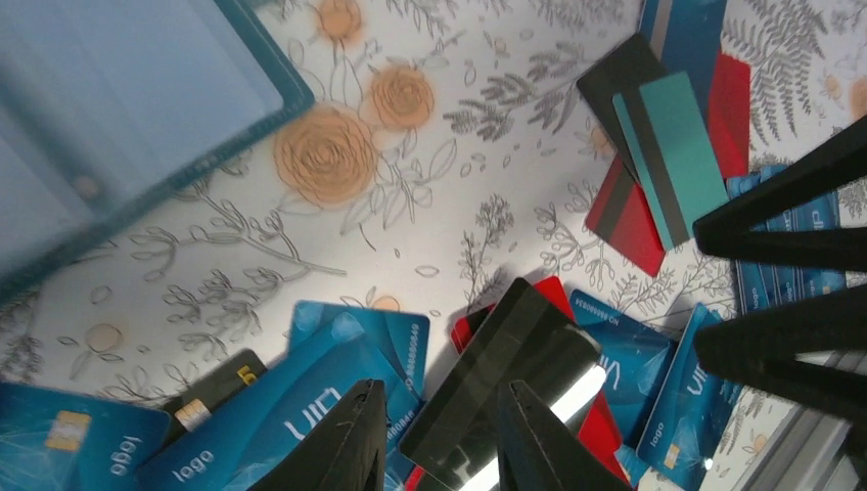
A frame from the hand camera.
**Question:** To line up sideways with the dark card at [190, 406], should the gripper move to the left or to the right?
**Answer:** left

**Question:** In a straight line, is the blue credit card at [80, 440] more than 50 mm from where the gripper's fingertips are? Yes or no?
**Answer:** yes

